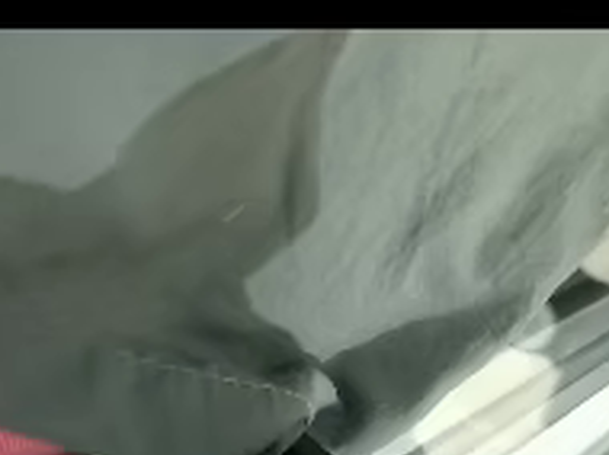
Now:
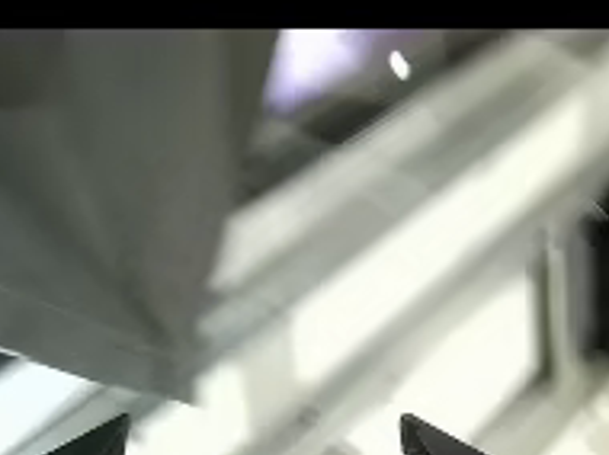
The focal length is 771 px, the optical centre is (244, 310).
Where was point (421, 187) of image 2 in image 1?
out of view
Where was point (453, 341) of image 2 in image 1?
out of view
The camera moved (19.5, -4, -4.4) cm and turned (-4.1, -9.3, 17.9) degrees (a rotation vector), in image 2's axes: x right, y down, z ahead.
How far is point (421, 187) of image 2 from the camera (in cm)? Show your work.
Same point in image 1: out of view, so can't triangulate
Depth by eye ≈ 39.2 cm
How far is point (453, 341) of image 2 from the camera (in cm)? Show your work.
Same point in image 1: out of view, so can't triangulate
Depth by eye ≈ 46.0 cm
